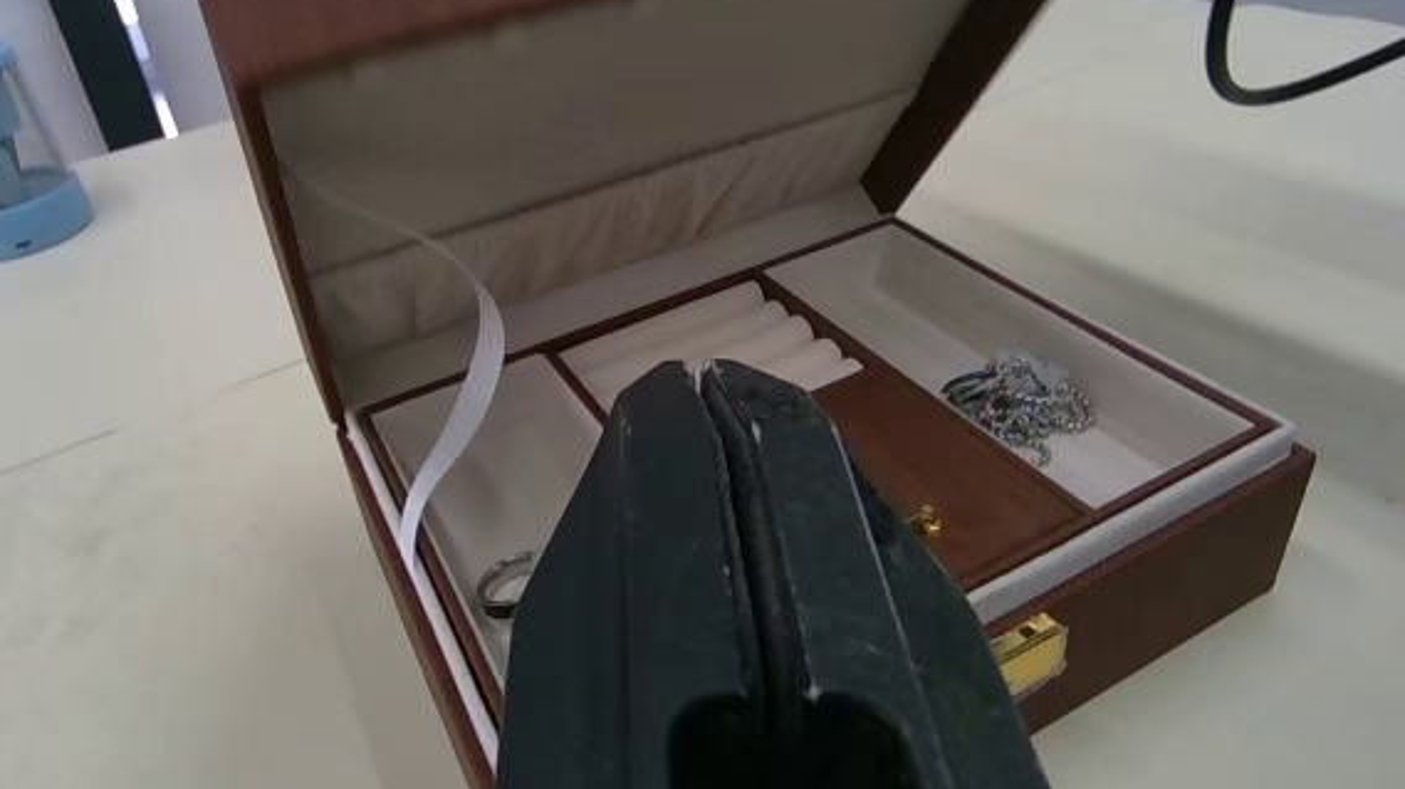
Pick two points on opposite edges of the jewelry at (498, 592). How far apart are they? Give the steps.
Real size: about 1.7 cm
Opposite edges: (487, 615), (517, 555)
Apparent size = sqrt((517 - 487)^2 + (615 - 555)^2) = 67 px
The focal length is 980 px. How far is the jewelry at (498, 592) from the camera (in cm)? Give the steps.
Depth = focal length * real size / apparent size = 980 * 1.7 / 67 = 24.9 cm
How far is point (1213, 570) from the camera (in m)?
0.247
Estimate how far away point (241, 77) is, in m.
0.172
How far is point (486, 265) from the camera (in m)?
0.316
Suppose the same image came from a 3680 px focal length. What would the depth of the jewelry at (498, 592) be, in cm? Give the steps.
Depth = focal length * real size / apparent size = 3680 * 1.7 / 67 = 93.4 cm
